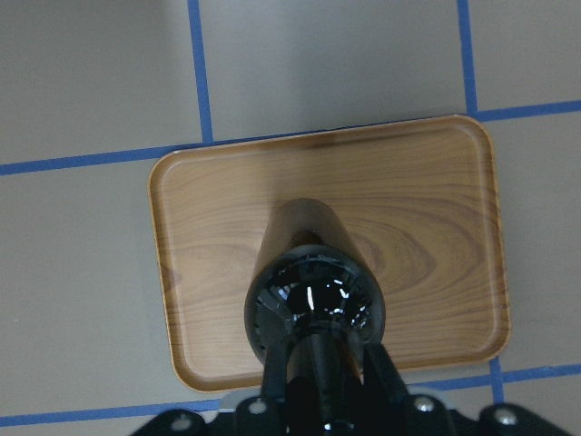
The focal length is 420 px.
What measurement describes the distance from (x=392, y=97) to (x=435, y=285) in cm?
17.7

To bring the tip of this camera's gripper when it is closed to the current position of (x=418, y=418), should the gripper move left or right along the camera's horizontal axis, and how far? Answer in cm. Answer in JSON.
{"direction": "right", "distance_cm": 2.0}

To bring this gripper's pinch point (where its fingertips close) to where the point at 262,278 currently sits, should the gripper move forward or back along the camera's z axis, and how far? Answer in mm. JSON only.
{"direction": "forward", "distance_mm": 53}

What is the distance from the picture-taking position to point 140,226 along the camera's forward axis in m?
0.395

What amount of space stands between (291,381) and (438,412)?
0.053m

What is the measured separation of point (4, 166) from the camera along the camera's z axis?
1.297ft

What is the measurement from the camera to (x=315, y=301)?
195mm

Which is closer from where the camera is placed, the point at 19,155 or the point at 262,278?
the point at 262,278

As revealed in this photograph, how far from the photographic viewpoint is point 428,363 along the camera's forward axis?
1.283ft

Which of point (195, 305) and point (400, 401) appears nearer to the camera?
point (400, 401)

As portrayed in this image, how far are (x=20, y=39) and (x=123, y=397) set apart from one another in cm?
35.2

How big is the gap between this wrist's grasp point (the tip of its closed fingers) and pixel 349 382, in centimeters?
1.7

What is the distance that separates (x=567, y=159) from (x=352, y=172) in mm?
197

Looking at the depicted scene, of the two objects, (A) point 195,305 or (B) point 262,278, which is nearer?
(B) point 262,278

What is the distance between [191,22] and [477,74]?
10.52 inches

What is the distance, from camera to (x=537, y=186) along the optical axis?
0.385m

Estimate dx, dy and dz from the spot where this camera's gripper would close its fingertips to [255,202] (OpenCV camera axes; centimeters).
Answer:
(-4.8, -7.3, 22.9)

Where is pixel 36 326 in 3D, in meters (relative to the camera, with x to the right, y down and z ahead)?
(-0.247, 0.105, 0.402)

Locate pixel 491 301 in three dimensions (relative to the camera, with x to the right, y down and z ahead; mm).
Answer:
(182, 77, 387)

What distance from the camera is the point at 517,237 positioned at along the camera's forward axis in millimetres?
388

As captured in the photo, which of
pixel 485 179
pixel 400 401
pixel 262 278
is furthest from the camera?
pixel 485 179

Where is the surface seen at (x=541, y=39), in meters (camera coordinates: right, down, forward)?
(0.224, -0.162, 0.380)

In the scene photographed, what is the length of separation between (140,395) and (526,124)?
44.2 cm

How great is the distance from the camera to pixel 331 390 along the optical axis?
13.9cm

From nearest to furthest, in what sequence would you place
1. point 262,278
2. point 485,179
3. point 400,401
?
point 400,401 → point 262,278 → point 485,179

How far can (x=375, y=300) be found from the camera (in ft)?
0.682

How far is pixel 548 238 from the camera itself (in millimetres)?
387
